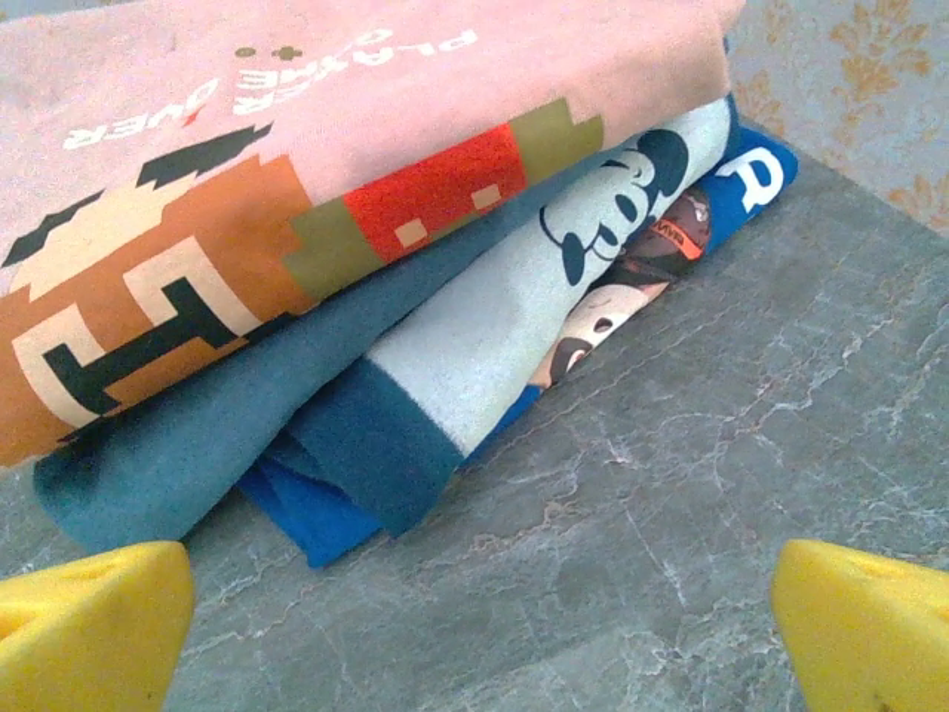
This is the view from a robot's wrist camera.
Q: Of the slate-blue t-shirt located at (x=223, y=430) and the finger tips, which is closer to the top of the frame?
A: the slate-blue t-shirt located at (x=223, y=430)
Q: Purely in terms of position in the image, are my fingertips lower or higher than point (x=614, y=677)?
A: higher
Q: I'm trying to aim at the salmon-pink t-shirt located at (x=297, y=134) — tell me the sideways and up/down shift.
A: left 46 millimeters, up 58 millimeters
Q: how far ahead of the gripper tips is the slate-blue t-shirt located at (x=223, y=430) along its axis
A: ~64 millimeters
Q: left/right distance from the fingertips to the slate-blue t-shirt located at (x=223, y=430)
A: left 71 millimeters
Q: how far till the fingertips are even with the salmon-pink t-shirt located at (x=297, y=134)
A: ~84 millimeters
